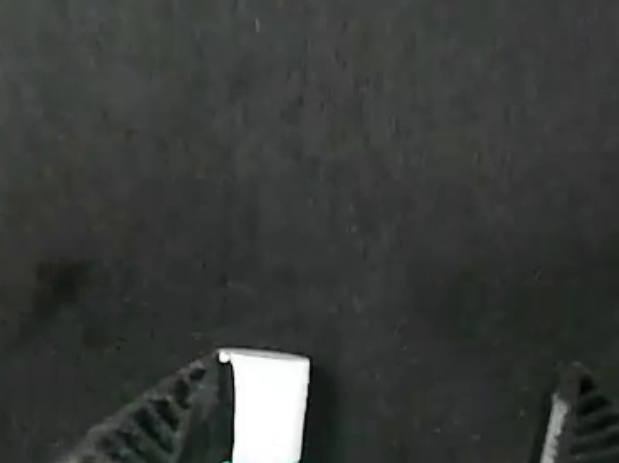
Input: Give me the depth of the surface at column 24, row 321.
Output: Around 18.7 cm.
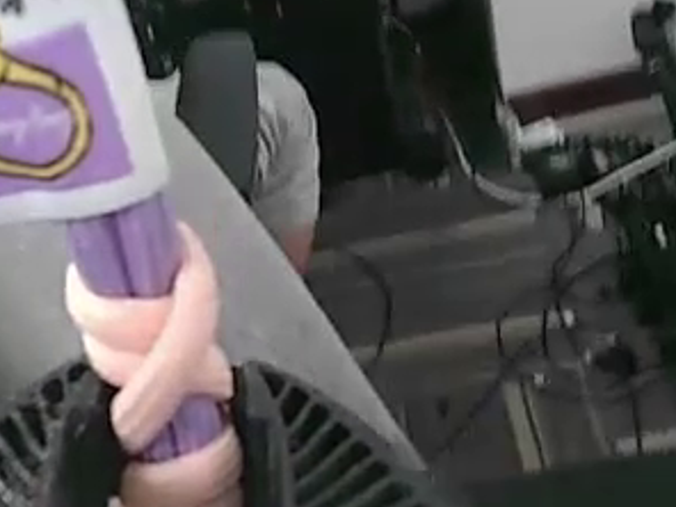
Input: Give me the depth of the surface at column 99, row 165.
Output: Around 9.9 cm.
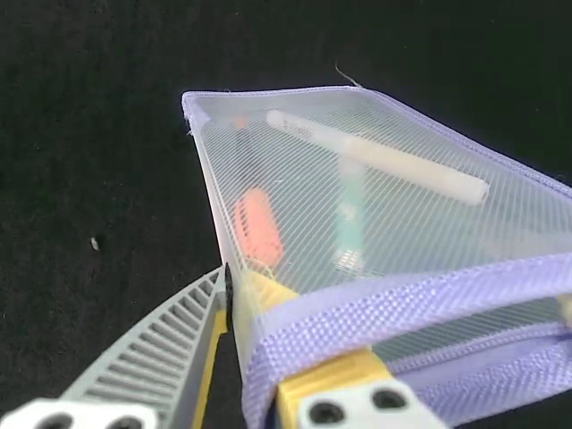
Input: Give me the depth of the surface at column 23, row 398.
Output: Around 26.4 cm.
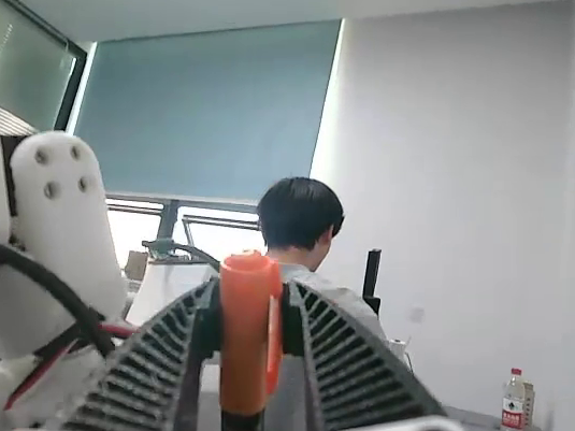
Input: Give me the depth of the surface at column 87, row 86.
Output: Around 302.7 cm.
